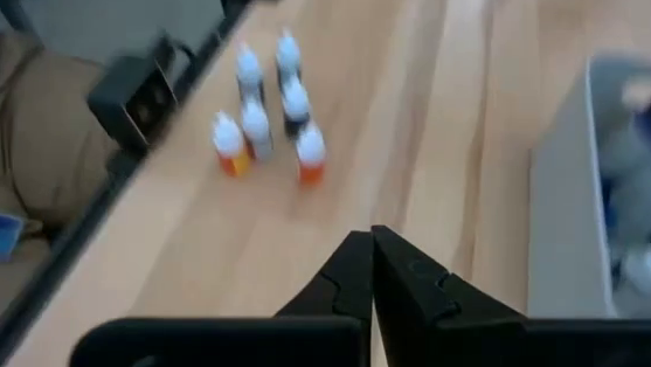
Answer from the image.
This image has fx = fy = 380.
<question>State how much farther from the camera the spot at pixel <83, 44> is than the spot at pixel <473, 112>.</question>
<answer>1.119 metres.</answer>
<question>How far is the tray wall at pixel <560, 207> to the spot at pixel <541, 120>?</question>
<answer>0.125 metres.</answer>
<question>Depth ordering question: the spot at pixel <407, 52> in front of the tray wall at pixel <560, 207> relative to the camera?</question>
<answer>No.</answer>
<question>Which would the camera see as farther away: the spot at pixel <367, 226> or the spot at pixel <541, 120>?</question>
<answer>The spot at pixel <541, 120>.</answer>
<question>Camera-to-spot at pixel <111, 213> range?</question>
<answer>0.245 metres.</answer>
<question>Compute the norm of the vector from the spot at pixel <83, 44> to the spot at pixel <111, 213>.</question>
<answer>1.513 metres.</answer>
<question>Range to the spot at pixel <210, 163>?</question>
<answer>0.268 metres.</answer>
